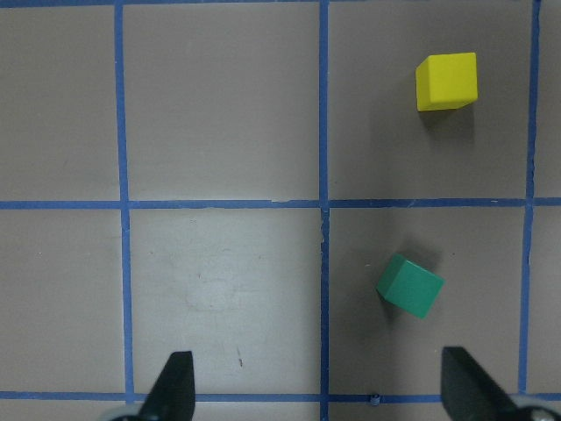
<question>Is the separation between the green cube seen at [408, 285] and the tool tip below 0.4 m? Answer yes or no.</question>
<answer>Yes.</answer>
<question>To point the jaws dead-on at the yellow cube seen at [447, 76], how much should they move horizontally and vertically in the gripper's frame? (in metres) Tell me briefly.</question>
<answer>Move 0.157 m to the right and 0.167 m up.</answer>
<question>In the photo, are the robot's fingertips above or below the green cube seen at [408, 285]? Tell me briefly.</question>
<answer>In the photo, the robot's fingertips are below the green cube seen at [408, 285].</answer>
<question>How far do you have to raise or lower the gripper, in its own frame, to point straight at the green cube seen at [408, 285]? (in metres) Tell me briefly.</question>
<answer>Move 0.052 m down.</answer>
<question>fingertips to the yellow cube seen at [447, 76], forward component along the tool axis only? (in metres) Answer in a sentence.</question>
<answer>The axial distance from the jaws to the yellow cube seen at [447, 76] is 0.284 m.</answer>
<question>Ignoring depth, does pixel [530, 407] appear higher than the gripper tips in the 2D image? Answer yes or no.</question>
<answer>No.</answer>
